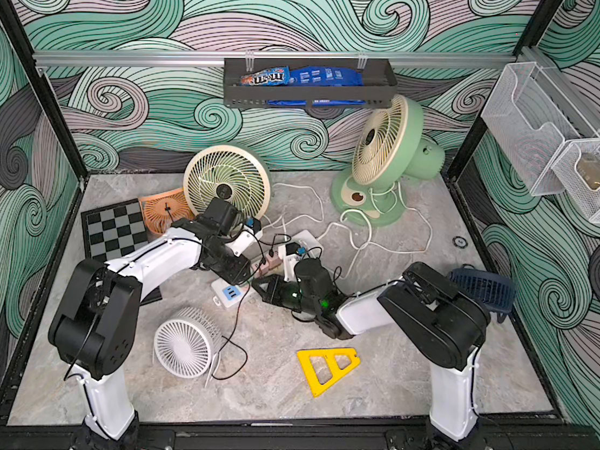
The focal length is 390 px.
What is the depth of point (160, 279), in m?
0.59
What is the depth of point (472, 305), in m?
0.53
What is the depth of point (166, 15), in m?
0.91
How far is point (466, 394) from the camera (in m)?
0.58
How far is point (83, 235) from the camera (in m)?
1.04
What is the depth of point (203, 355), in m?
0.78
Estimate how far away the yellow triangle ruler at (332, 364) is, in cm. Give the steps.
Edge pixels: (304, 374), (361, 355)
True size ≈ 13.2 cm
Size in the image = √((361 − 304)² + (374 − 355)²) = 60 px
Distance = focal length × true size / size in the image = 390 × 13.2 / 60 = 85.8 cm
